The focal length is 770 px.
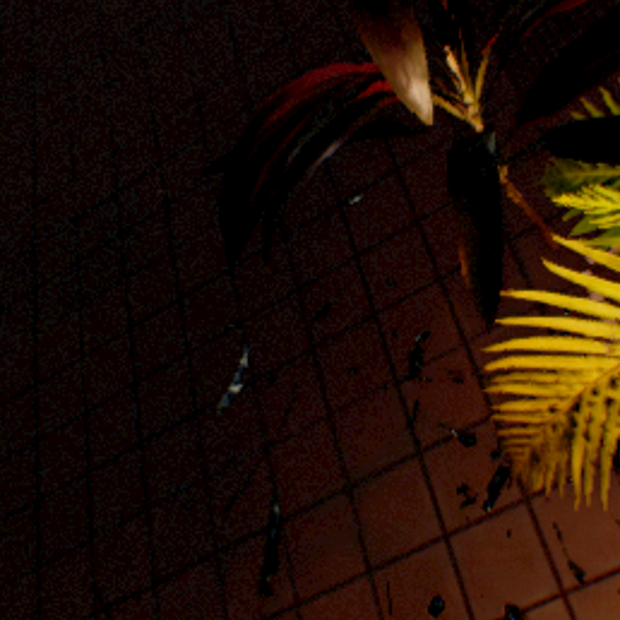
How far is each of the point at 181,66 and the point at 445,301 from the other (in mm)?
2379

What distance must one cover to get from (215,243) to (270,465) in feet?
3.75

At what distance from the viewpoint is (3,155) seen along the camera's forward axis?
16.4 ft

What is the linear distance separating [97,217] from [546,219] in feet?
8.09

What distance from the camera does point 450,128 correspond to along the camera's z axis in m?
3.09

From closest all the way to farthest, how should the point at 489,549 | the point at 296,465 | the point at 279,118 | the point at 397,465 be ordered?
1. the point at 279,118
2. the point at 489,549
3. the point at 397,465
4. the point at 296,465

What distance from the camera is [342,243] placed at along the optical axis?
3.16 metres

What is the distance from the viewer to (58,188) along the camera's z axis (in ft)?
14.8

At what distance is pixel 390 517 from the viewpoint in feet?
8.39

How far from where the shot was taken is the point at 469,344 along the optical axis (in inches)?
104

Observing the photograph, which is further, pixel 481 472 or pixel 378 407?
pixel 378 407

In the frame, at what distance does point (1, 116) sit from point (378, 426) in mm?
3726

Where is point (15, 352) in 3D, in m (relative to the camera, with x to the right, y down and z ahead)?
(-1.43, 0.20, 4.09)

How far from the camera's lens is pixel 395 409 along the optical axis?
2.71 m

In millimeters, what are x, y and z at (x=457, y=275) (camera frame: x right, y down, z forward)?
(559, -131, 2784)

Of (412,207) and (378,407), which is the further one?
(412,207)

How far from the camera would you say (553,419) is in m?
1.47

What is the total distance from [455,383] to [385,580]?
0.68 m

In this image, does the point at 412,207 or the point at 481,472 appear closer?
the point at 481,472

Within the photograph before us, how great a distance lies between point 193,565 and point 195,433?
51cm

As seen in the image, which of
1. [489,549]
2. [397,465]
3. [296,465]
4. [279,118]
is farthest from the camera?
[296,465]

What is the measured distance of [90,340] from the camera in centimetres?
380

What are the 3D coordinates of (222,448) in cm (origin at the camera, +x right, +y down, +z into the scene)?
(-32, 53, 309)
